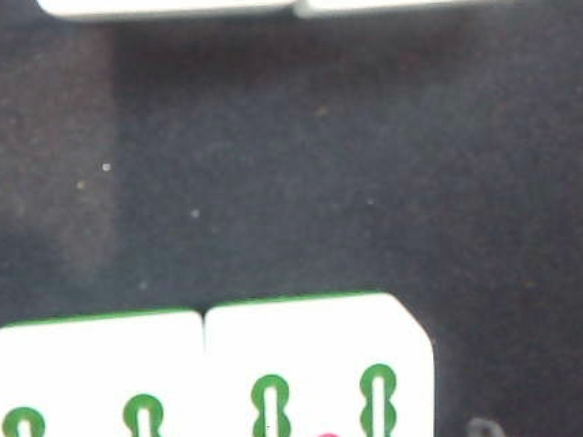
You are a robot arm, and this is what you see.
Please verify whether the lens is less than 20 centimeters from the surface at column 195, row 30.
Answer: yep
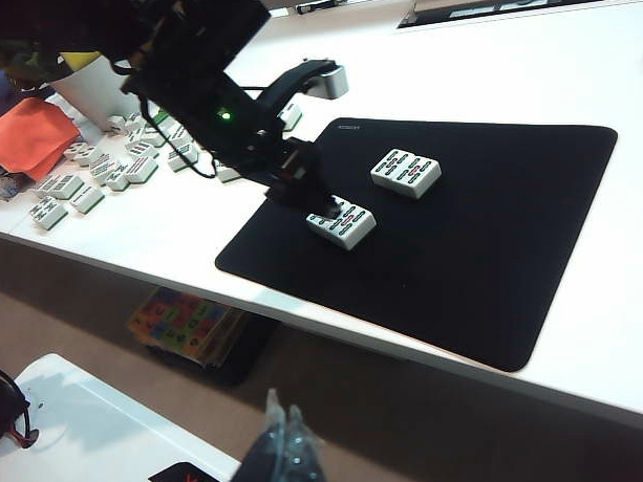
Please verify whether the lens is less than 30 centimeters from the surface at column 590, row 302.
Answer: nope
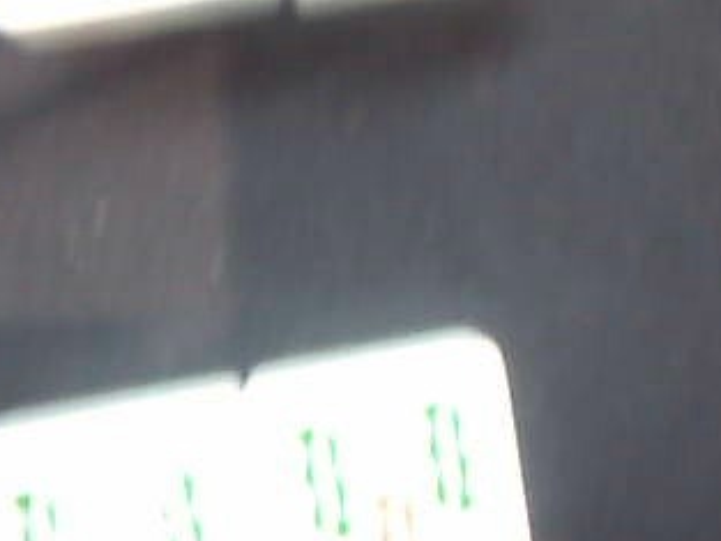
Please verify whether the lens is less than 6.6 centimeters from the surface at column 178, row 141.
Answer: nope
